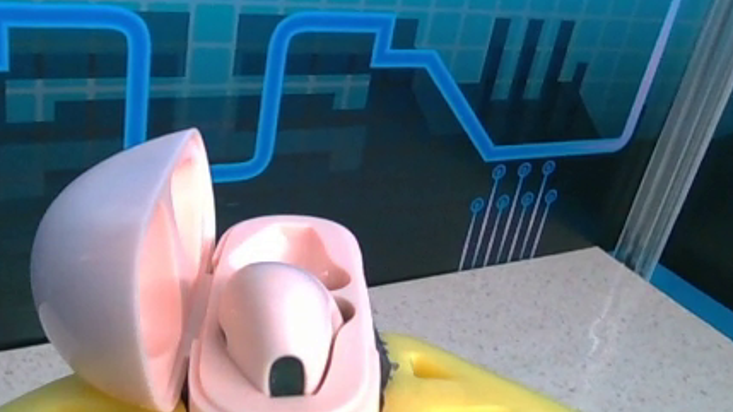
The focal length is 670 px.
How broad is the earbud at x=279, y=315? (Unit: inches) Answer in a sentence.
From the image, the width of the earbud at x=279, y=315 is estimated at 0.5 inches.
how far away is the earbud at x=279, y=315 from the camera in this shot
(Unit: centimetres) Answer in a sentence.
The earbud at x=279, y=315 has a depth from the camera of 6.6 centimetres.
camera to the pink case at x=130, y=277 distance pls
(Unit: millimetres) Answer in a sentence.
In this image, the depth of the pink case at x=130, y=277 is roughly 60 millimetres.
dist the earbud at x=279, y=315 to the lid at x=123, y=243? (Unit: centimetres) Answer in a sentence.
The direct distance between the earbud at x=279, y=315 and the lid at x=123, y=243 works out to 1.7 centimetres.
